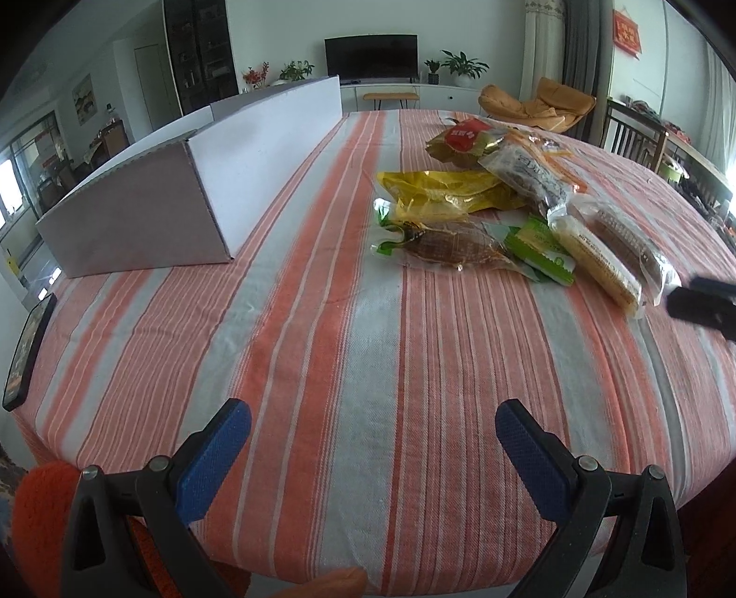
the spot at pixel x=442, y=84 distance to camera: 221.9 cm
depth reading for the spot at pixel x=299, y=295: 17.4 cm
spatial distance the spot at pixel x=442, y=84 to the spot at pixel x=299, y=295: 304.1 cm
